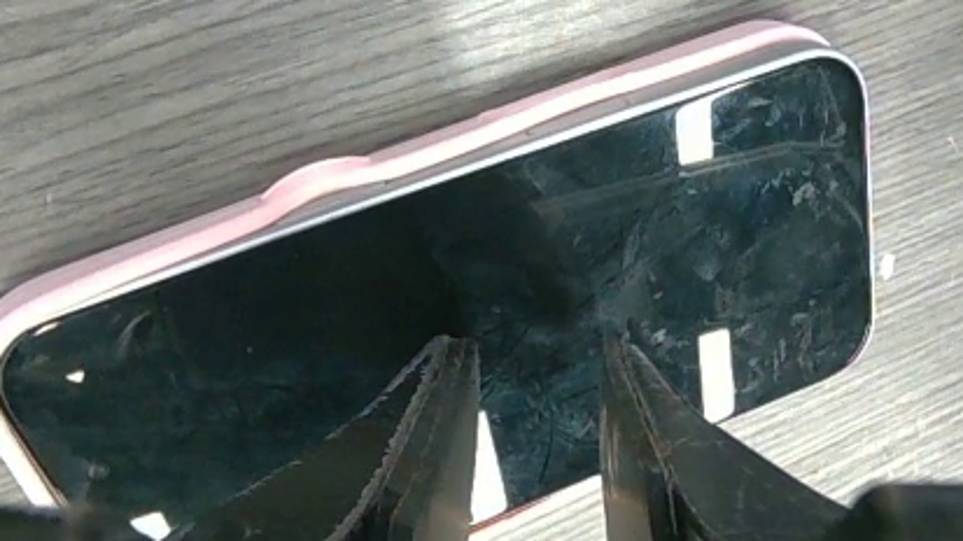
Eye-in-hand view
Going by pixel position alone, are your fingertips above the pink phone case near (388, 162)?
no
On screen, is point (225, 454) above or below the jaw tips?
below
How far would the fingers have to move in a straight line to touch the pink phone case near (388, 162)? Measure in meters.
~0.039 m
